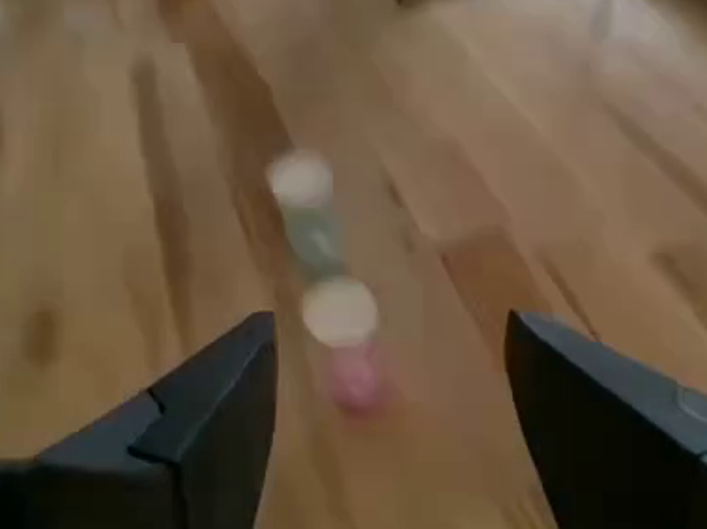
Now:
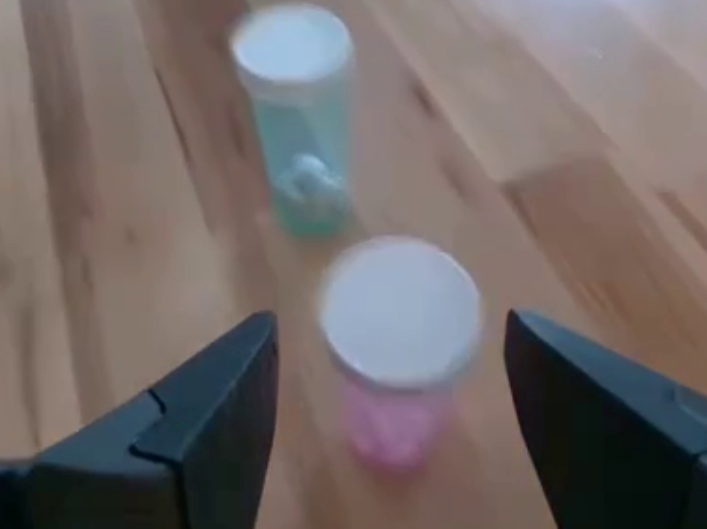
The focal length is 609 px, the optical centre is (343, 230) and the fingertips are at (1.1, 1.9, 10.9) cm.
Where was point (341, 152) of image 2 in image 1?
[336, 231]
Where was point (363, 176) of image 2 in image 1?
[349, 245]
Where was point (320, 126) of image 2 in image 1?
[325, 215]
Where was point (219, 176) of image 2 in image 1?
[265, 242]
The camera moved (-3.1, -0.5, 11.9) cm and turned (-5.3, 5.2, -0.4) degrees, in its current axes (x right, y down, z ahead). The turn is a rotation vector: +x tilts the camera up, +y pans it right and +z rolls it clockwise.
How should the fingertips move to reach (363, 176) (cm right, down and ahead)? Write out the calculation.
Same point in image 1: (349, 245)
Lens distortion: small
With the camera's turn undone = (349, 245) rotated by (5.3, -5.2, 0.4) degrees = (294, 188)
Disparity in x = 294 − 363 = -69 px
Pixels from centre = 294 − 343 = -49 px
Depth = (focal length × move right − pixels from centre × move ahead) / disparity = (609 × (-3.1) − (-49) × 11.9) / (-69) = (-1887.9 − (-583.1)) / (-69) = -1304.8 / (-69) = 18.9 cm
Right of the camera = (x − centre x) × depth / focal length = (363 − 343) × 18.9 / 609 = 0.6 cm
Down from the camera = (y − centre y) × depth / focal length = (176 − 230) × 18.9 / 609 = -1.7 cm
From the fingertips = (right, down, depth) − fingertips = (0.6, -1.7, 18.9) − (1.1, 1.9, 10.9) = (-0.5, -3.6, 8.0) cm
Between the fingers? no
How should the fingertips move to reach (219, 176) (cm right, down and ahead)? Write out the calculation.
Same point in image 1: (265, 242)
Lens distortion: small, but the shift is too small to rely on once the turn is undone
Depth by eye ≈ 19.6 cm
Right of the camera = (x − centre x) × depth / focal length = (219 − 343) × 19.6 / 609 = -4.0 cm
Down from the camera = (y − centre y) × depth / focal length = (176 − 230) × 19.6 / 609 = -1.7 cm
From the fingertips = (right, down, depth) − fingertips = (-4.0, -1.7, 19.6) − (1.1, 1.9, 10.9) = (-5.1, -3.6, 8.7) cm
Between the fingers? no
